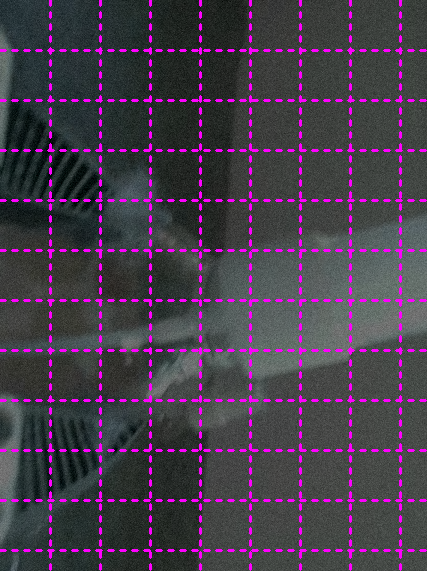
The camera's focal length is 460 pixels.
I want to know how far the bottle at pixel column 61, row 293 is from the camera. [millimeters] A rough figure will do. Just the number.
96
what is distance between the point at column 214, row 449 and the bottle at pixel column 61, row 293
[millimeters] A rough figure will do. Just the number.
374
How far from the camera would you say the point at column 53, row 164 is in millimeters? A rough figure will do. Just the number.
94
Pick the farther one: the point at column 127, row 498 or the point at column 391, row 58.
point at column 391, row 58
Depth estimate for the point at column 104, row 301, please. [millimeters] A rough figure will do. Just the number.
92
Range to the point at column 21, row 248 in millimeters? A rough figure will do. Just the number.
103
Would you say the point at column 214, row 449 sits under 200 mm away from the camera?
no
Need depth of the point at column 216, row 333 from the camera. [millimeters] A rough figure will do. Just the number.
89
